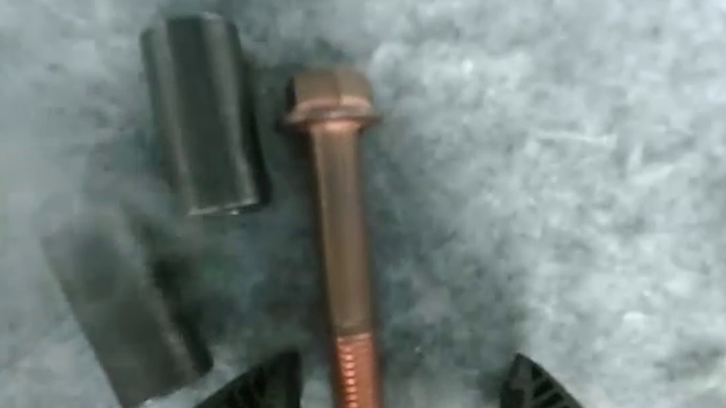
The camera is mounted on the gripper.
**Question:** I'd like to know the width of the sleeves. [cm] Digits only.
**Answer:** 1.8

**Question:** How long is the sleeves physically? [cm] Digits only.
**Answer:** 3.4

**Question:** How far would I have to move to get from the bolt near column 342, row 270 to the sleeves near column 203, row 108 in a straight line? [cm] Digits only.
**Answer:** 3.7

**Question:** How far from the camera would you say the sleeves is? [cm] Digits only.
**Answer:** 10.5

